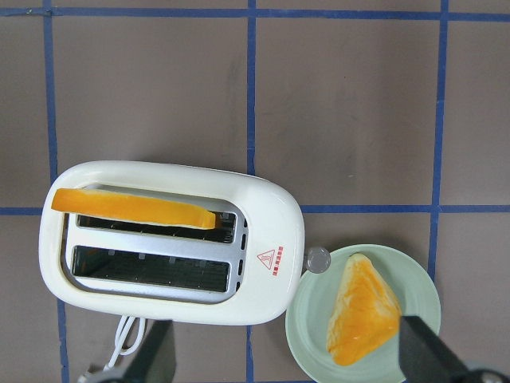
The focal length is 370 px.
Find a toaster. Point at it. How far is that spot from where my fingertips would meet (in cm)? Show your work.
Where the fingertips would meet: at (284, 327), depth ≈ 16.0 cm
Toaster: at (233, 273), depth ≈ 31.1 cm
Ahead = object depth - fingertip depth = 31.1 - 16.0 = 15.1 cm
Right of the fingertips ≈ -3.3 cm
Down from the fingertips ≈ 1.1 cm
Straight-line distance = sqrt(ahead^2 + right^2 + down^2) = sqrt(15.1^2 + (-3.3)^2 + 1.1^2) = 15.5 cm
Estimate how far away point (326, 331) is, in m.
0.489
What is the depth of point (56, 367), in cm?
48.3
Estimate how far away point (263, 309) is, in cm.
31.0
